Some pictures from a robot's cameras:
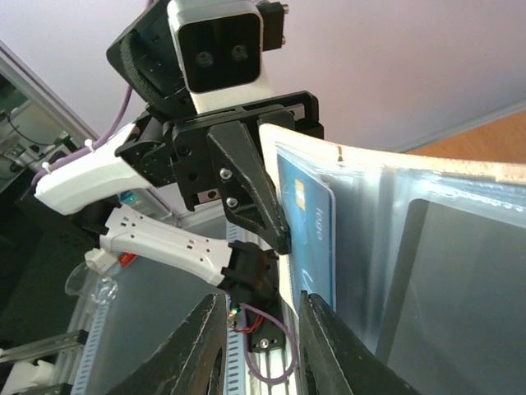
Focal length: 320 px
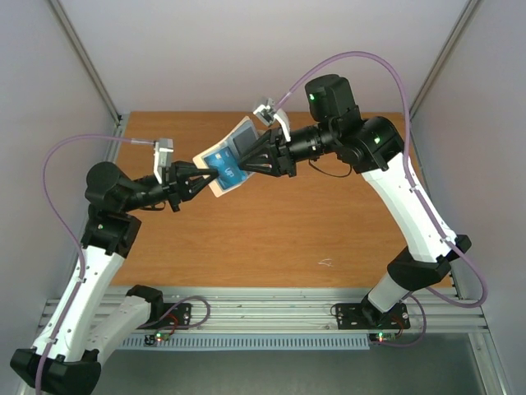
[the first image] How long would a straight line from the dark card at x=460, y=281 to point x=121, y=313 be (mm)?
Around 828 millimetres

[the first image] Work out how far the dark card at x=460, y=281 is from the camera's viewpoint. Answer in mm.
Around 81 millimetres

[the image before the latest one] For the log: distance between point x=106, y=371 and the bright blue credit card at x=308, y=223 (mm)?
Around 750 millimetres

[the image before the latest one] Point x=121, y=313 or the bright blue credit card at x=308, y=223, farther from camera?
Point x=121, y=313

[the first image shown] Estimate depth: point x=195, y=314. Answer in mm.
Around 77 millimetres

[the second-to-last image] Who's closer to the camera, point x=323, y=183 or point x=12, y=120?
Point x=323, y=183

